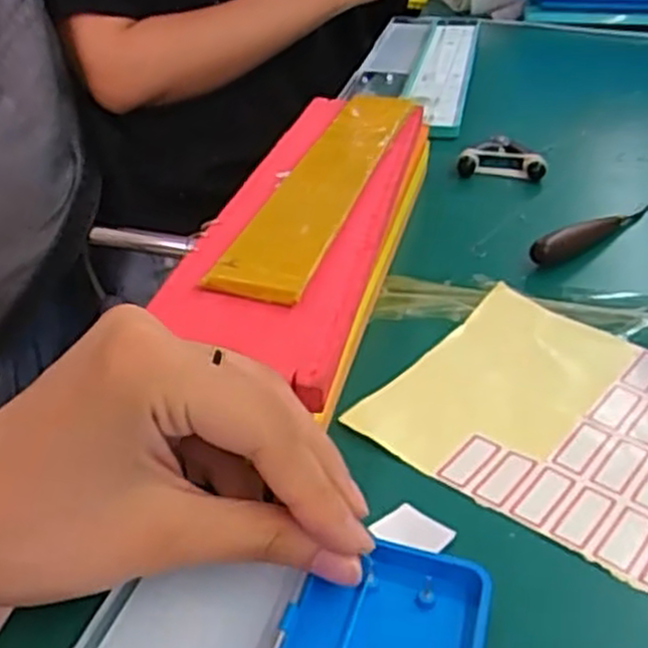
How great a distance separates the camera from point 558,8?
1.098 m

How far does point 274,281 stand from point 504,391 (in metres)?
0.115

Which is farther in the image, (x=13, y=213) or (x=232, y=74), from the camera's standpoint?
(x=232, y=74)

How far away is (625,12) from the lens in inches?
42.88

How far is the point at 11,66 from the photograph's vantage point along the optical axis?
2.277ft

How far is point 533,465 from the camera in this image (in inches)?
12.54

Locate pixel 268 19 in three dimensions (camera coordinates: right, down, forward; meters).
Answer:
(-0.057, -0.313, 0.797)

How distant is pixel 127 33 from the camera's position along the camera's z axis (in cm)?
76.1

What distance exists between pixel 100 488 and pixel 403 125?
37.0cm

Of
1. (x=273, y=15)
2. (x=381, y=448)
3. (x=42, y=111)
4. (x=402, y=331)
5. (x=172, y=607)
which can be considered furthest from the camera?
(x=273, y=15)

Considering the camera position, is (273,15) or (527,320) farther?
(273,15)

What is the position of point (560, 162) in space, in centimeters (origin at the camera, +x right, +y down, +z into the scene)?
(17.9, -12.4, 62.0)

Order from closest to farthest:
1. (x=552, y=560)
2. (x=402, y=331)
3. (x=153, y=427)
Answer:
(x=153, y=427)
(x=552, y=560)
(x=402, y=331)

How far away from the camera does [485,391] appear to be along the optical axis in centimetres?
35.9

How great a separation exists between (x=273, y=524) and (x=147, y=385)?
0.063 metres

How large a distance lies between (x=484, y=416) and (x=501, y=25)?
2.974 ft

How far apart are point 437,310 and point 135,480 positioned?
224mm

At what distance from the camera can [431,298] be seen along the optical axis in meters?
0.424

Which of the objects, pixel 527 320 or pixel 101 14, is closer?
pixel 527 320

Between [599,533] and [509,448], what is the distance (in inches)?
1.86

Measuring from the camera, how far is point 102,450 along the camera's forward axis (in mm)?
218

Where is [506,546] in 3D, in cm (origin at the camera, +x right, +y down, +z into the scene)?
(6.2, 7.6, 28.6)

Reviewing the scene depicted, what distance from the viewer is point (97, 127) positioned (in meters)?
0.780
